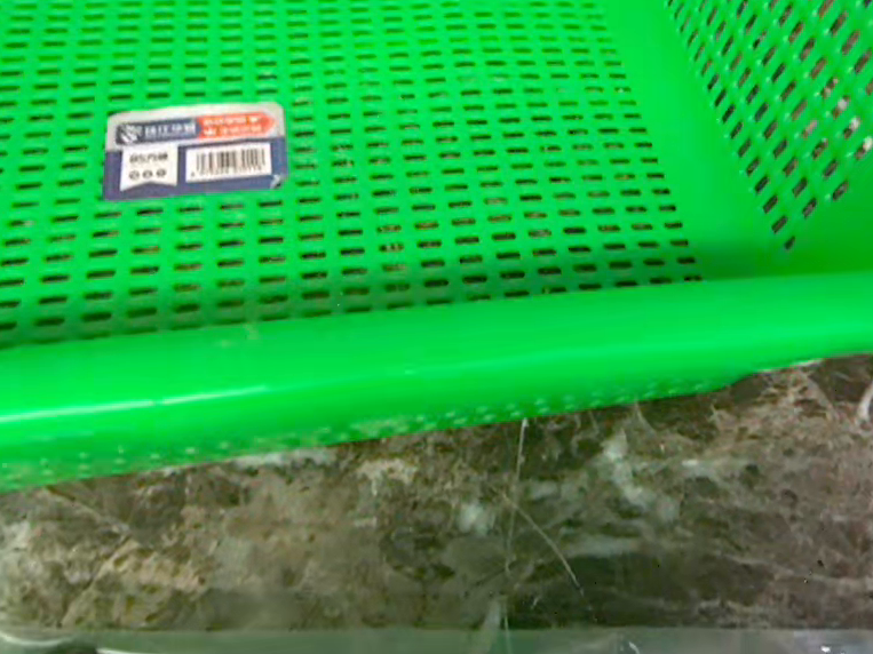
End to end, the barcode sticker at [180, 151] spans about 5.4 cm.
